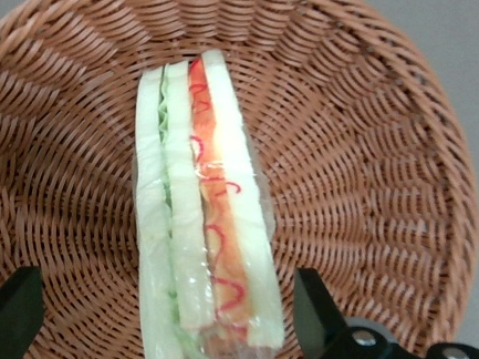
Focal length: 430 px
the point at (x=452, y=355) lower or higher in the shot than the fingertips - Lower
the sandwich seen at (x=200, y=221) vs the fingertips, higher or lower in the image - Higher
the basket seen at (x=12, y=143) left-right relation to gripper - Left
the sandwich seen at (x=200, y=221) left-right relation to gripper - Right
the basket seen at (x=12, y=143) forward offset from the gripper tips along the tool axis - 3.3 inches
